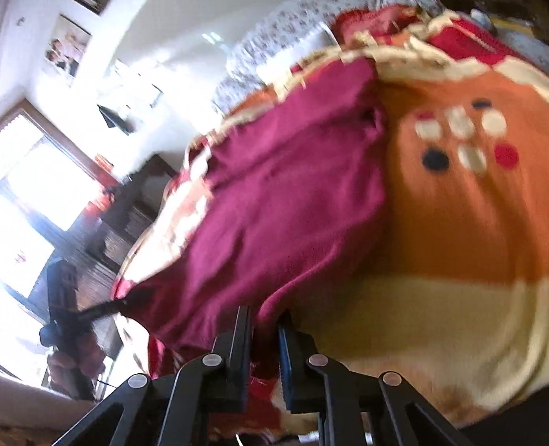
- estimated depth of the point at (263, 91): 0.725 metres
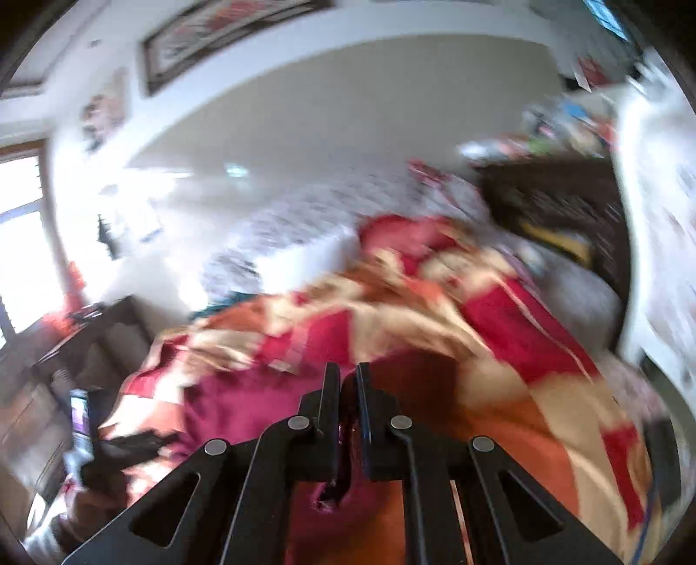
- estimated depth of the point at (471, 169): 1.188 metres
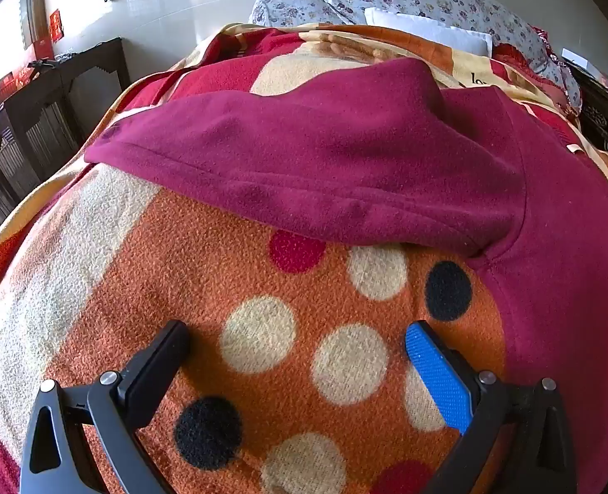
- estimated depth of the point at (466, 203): 0.113 metres
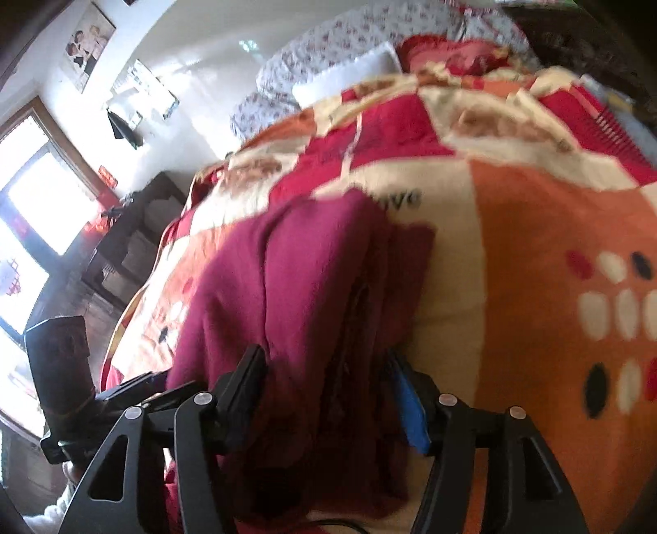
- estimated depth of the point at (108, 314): 1.815 metres
